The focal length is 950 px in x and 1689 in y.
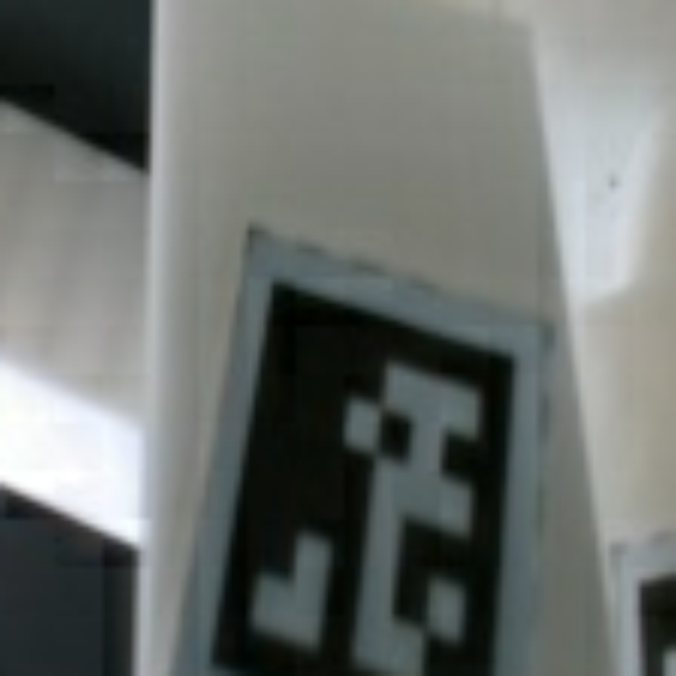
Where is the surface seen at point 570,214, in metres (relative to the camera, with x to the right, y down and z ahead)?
(0.032, -0.009, 0.133)

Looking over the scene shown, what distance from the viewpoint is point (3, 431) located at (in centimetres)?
15.8

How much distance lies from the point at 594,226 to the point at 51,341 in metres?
0.085

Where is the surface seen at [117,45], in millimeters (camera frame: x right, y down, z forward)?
(-37, -27, 160)

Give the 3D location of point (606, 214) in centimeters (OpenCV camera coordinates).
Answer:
(3.7, -0.9, 13.3)

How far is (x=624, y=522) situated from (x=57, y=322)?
0.300ft

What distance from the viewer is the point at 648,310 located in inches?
4.59

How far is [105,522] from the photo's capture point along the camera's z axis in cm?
16.4

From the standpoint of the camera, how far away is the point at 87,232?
0.163 metres

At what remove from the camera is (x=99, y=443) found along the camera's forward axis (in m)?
0.155

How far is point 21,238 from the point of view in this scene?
160mm

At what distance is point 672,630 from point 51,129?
116 mm

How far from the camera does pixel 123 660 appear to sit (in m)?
0.249

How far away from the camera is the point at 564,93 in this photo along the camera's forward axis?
0.441 feet

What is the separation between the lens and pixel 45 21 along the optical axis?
0.525 feet
